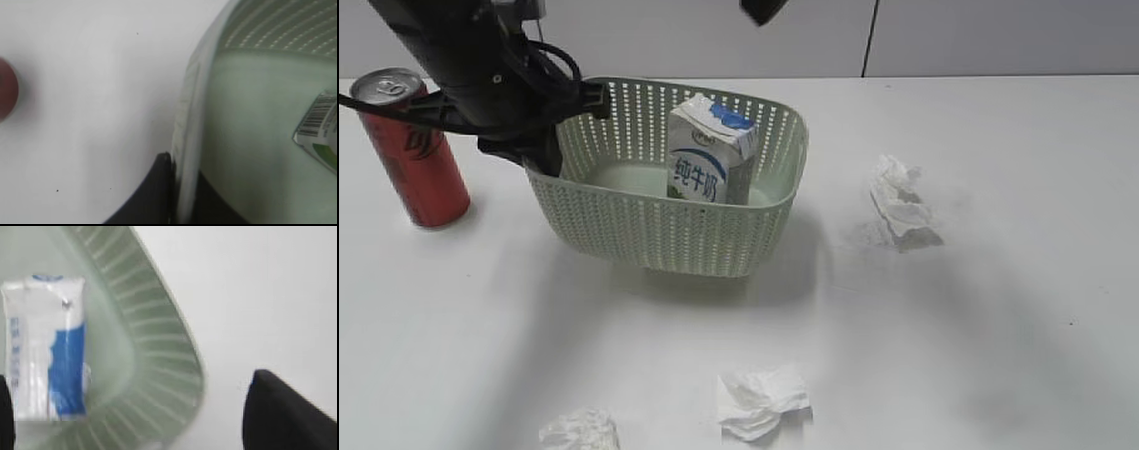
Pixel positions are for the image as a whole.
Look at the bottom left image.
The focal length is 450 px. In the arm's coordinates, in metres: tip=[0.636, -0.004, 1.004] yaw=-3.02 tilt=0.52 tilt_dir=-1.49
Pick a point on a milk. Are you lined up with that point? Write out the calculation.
Milk: at (45, 346)
Spot straight below the gripper: (120, 376)
Gap right in the image ≈ -0.039 m
Gap up in the image ≈ 0.020 m
Image right, in the arm's axes = (cos(yaw), sin(yaw)) = (cos(-3.02), sin(-3.02)) = (-0.993, -0.121)
Image up, in the arm's axes = (-sin(yaw), cos(yaw)) = (0.121, -0.993)
Move = gap right * image right + gap up * image up = -0.039 * (-0.993, -0.121) + 0.020 * (0.121, -0.993) = (0.041, -0.015) m
New position = tip + move = (0.636, -0.004) + (0.041, -0.015) = (0.677, -0.019) m
Distance to move = sqrt(0.041^2 + (-0.015)^2) = 0.044 m
Lined up (within 0.02 m)? 0.044 >= 0.02, so no
